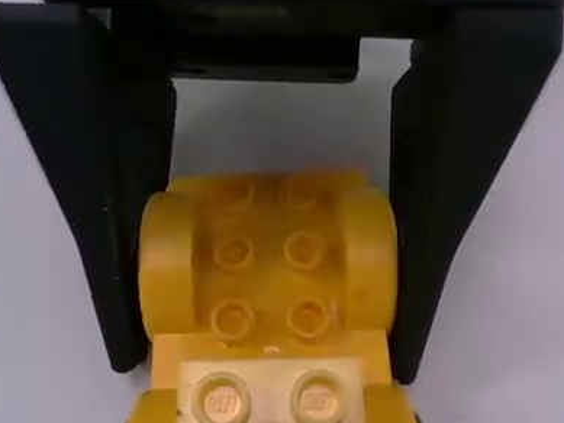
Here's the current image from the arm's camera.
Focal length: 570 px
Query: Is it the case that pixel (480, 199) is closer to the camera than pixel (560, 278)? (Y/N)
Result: Y.
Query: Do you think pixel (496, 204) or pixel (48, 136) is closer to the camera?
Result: Pixel (48, 136).
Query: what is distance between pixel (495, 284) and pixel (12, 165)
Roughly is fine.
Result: 144 millimetres.
